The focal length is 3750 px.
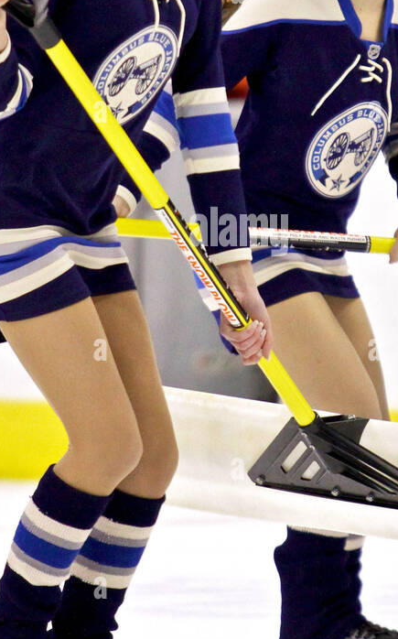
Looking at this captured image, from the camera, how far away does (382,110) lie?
5.62m

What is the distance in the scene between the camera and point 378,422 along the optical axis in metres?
5.38

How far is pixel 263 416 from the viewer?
555 centimetres

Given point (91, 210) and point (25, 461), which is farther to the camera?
point (25, 461)

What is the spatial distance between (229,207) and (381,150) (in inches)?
50.2

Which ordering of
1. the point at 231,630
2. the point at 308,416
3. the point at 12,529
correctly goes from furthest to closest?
the point at 12,529, the point at 231,630, the point at 308,416

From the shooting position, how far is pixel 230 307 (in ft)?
15.2

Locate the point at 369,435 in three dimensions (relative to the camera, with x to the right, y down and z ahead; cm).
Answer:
(24, 17, 536)

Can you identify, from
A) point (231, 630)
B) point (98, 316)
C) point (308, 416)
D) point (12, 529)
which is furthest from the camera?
point (12, 529)

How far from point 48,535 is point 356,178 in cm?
142

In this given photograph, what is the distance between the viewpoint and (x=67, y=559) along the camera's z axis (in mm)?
4439

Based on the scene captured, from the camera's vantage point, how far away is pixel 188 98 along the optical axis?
4.77m

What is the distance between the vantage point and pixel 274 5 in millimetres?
5564

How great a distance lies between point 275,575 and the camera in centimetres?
764

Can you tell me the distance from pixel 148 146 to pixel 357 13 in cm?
56

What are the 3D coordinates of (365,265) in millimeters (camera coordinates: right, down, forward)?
(432, -141, 9729)

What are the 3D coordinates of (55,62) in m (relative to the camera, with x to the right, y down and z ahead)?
(-0.17, -0.30, 4.32)

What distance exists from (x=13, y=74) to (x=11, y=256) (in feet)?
0.84

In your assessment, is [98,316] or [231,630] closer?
[98,316]

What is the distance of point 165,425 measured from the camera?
471cm

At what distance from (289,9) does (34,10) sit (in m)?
1.36

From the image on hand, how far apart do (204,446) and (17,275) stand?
1320 mm
